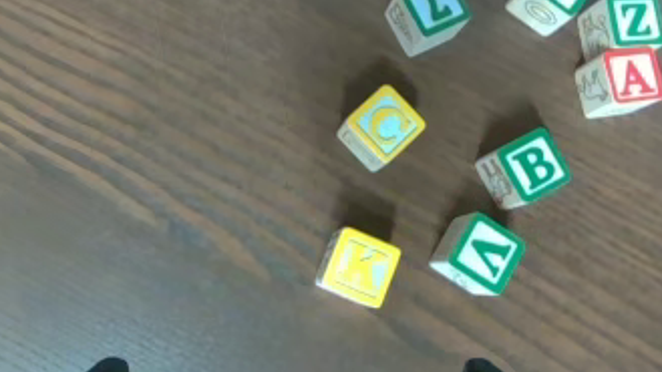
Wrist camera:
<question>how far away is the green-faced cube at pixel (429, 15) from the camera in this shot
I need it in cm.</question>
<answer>33.4cm</answer>
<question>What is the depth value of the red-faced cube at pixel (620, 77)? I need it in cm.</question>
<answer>33.9cm</answer>
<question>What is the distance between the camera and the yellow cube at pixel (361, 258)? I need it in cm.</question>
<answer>30.9cm</answer>
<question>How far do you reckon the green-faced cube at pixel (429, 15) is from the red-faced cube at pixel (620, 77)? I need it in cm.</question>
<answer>10.6cm</answer>
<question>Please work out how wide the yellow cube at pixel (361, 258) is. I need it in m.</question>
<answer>0.033m</answer>
